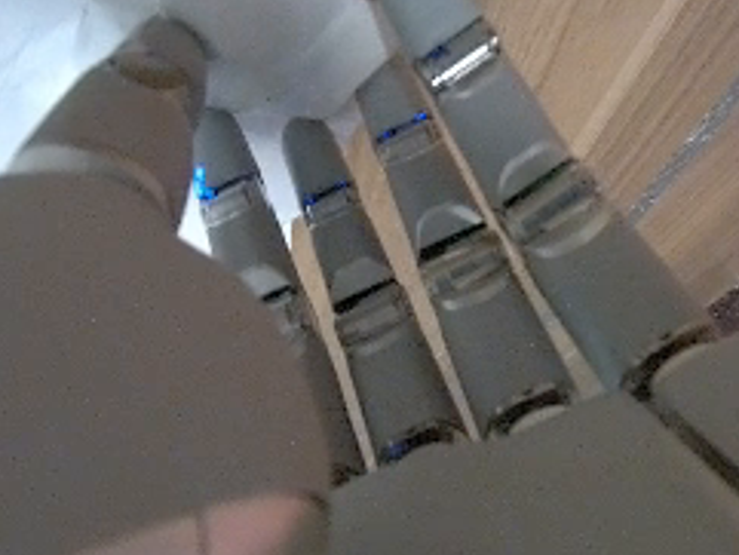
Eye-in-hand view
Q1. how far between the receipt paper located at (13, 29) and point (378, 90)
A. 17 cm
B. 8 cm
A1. B.

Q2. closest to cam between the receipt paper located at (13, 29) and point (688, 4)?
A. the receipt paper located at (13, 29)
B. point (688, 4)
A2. A.

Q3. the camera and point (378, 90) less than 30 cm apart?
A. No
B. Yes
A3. B.

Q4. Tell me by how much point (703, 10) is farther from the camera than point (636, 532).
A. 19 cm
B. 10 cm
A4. A.

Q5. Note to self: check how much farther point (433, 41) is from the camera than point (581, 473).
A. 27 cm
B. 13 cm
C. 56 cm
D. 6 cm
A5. D.

